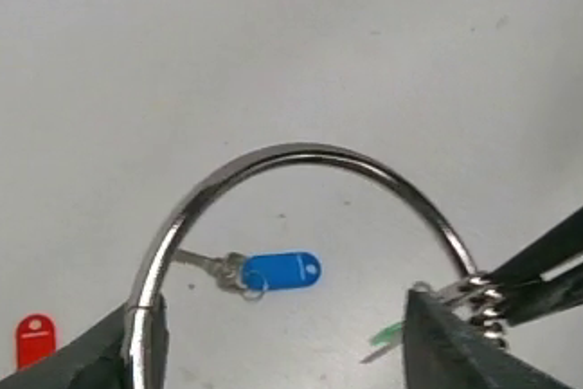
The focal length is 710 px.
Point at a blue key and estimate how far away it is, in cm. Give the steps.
Pixel: (288, 271)
Edges: (240, 275), (320, 267)
Size in pixels = √((320 − 240)² + (275 − 267)²) = 80 px
Real size ≈ 5.0 cm
Depth = focal length × real size / size in pixels = 710 × 5.0 / 80 = 44.4 cm
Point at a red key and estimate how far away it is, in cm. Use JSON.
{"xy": [31, 328], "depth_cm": 40.2}
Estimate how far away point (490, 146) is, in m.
0.484
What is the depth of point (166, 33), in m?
0.498
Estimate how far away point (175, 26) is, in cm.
50.2
